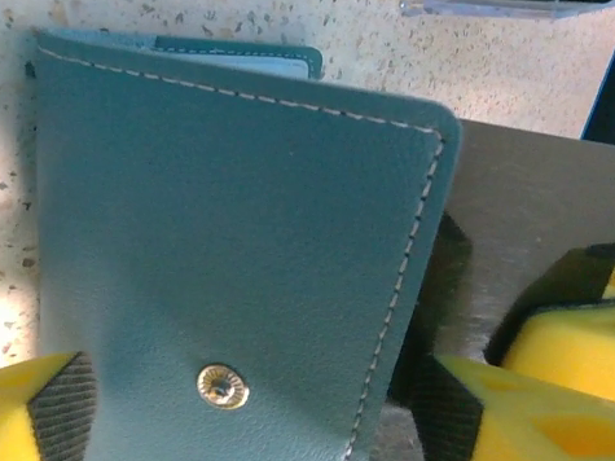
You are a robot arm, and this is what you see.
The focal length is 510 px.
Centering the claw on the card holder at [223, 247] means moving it 0.5 centimeters to the left and 3.1 centimeters up.
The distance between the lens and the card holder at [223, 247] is 7.7 centimeters.
